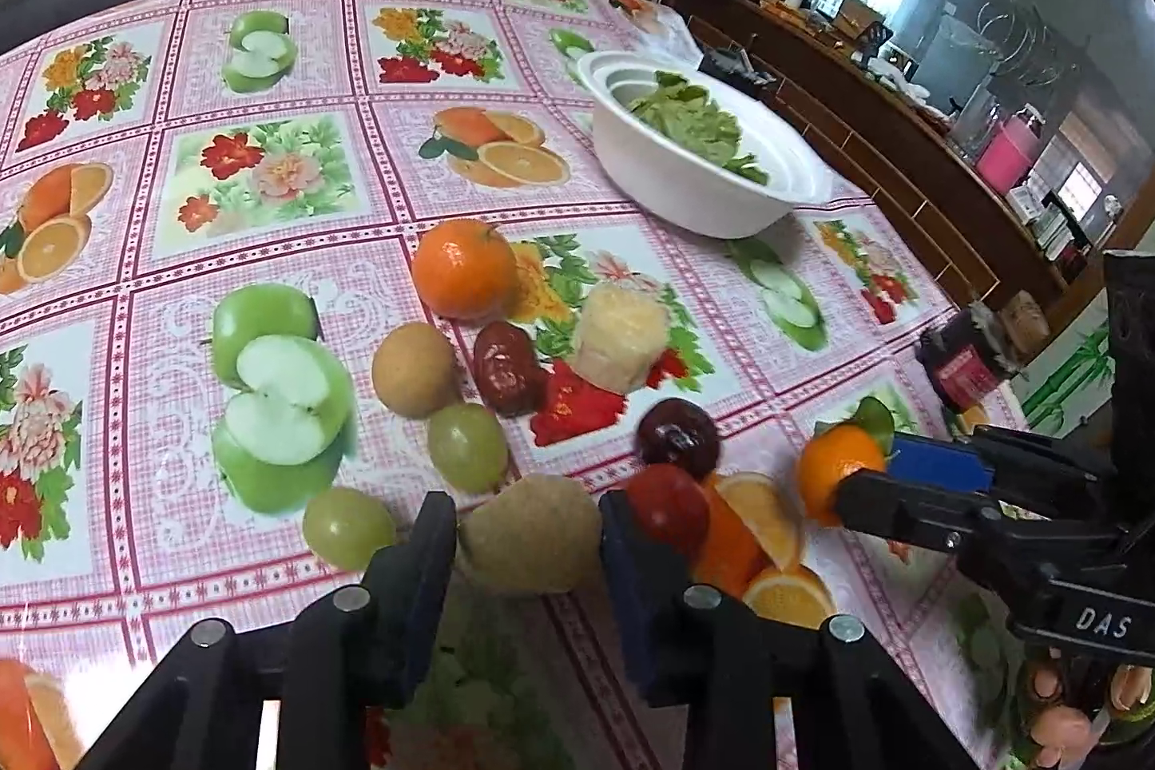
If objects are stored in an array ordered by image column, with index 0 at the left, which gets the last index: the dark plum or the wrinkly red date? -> The dark plum.
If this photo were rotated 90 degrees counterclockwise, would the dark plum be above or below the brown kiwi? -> Above.
